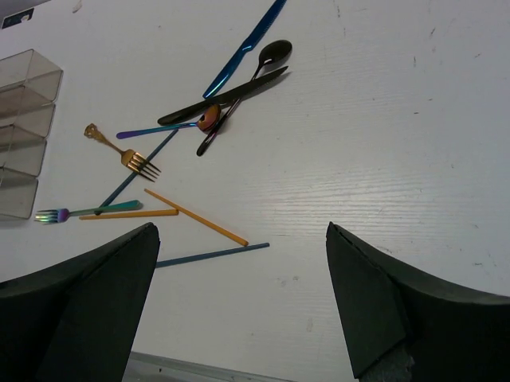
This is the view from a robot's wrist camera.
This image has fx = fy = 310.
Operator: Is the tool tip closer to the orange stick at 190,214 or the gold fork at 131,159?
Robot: the orange stick
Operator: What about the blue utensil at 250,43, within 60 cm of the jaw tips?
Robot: yep
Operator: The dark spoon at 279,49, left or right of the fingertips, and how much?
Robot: right 3.8 cm
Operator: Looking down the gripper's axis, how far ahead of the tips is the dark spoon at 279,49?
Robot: 35.5 cm
